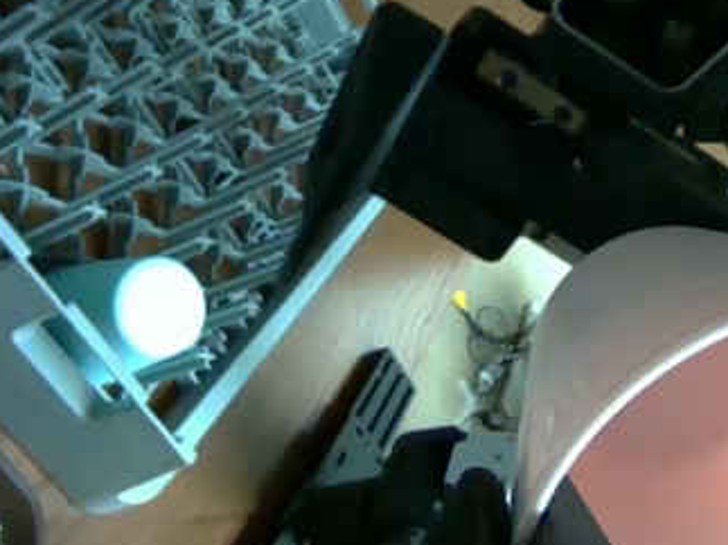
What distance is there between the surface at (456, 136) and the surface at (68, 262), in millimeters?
About 343 millimeters.
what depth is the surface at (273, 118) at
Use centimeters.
About 70.3 centimeters.
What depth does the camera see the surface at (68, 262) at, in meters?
About 0.499 meters.
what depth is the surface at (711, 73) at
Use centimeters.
About 17.4 centimeters.
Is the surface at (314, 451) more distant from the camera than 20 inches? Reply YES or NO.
YES.
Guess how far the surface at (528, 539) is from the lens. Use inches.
About 2.9 inches.
